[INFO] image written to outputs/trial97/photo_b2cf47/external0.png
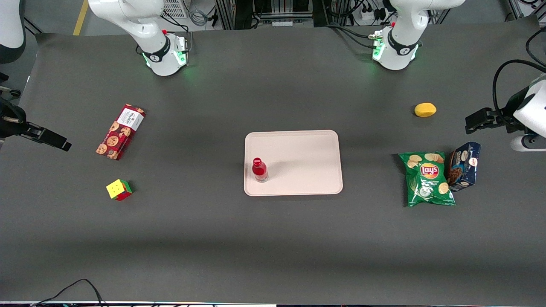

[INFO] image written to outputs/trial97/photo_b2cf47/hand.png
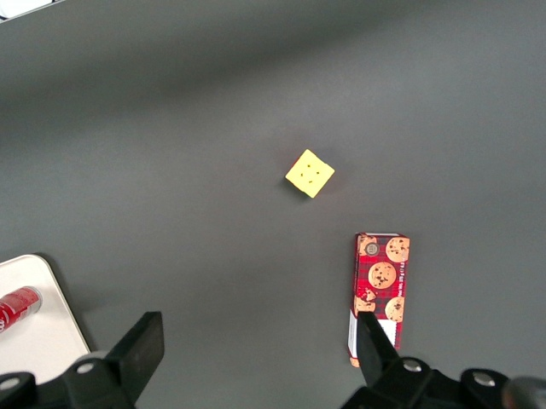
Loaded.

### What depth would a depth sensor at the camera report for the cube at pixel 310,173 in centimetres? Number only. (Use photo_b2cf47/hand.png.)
51.7

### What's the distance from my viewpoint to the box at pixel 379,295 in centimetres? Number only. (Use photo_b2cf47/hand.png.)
56.5

